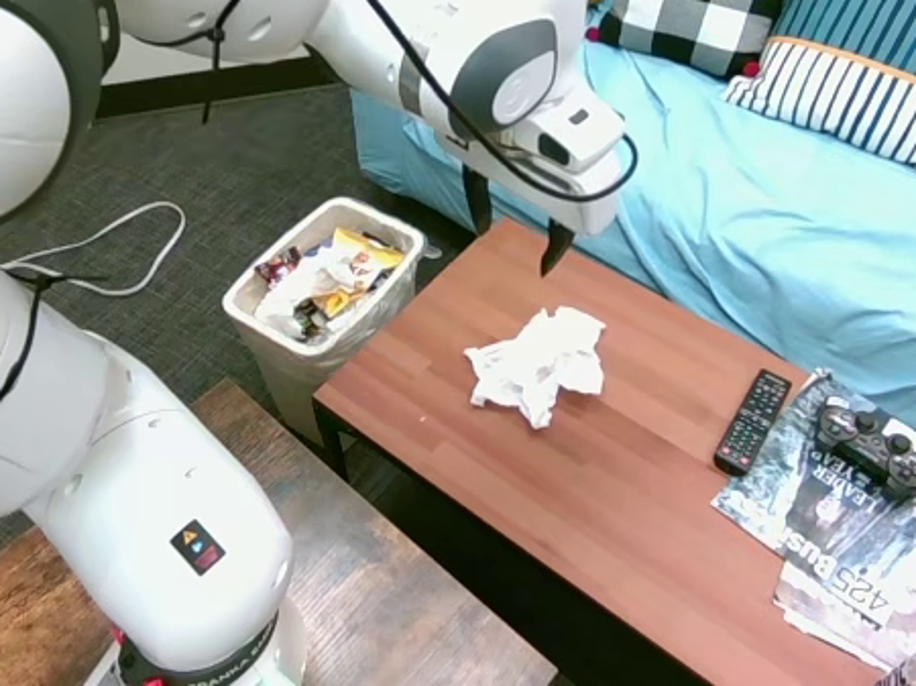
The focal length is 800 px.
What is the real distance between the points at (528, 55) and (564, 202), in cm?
18.7
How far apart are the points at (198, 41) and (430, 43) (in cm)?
21.8
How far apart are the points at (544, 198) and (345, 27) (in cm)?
24.6
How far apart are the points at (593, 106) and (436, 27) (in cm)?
17.9
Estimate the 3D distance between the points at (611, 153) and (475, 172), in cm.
16.0
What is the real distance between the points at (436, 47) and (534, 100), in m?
0.087
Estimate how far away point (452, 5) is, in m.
0.562
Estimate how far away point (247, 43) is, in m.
0.375
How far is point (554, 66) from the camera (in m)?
0.592
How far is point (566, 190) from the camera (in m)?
0.698
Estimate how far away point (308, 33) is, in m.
0.386
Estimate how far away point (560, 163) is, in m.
0.670
